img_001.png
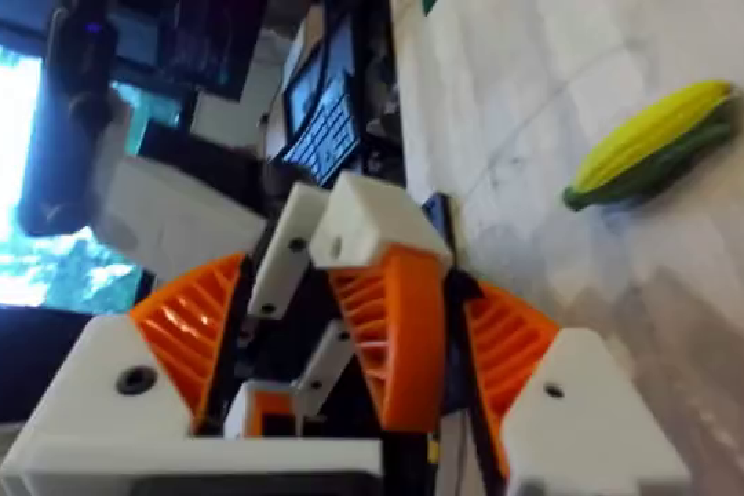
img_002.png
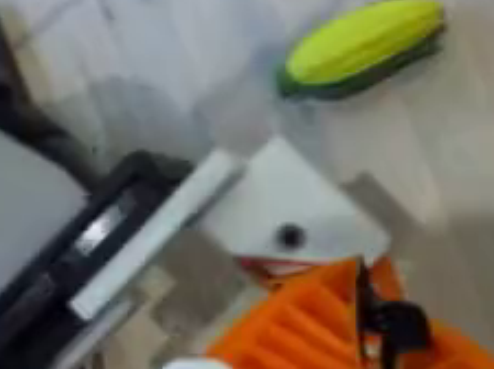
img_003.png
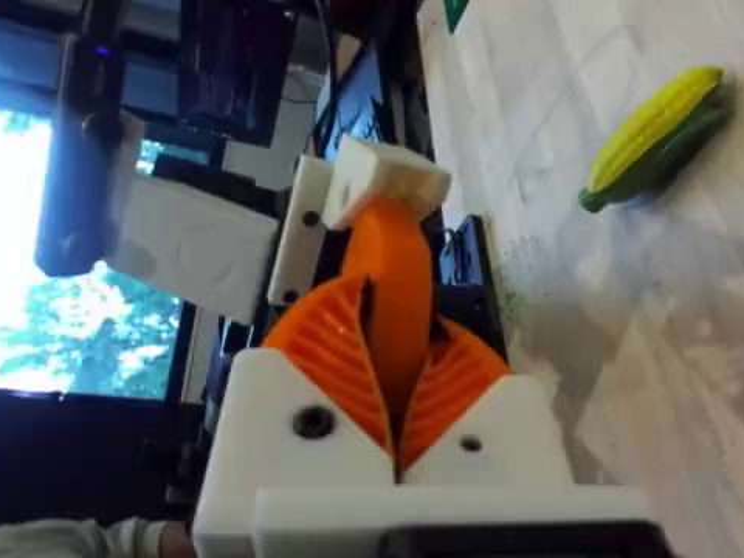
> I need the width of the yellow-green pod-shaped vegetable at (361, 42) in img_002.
~3.9 cm
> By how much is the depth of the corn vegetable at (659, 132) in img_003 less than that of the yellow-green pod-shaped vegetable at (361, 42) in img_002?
11.9 cm
